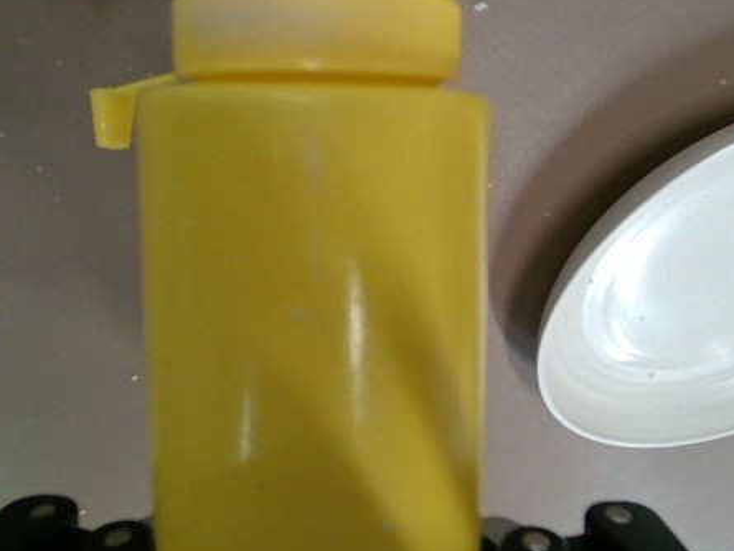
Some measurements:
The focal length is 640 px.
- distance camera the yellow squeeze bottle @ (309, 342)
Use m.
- 0.072 m
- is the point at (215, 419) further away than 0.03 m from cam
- Yes
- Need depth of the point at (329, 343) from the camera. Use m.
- 0.072 m
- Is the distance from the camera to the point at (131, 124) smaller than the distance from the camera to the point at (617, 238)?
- Yes
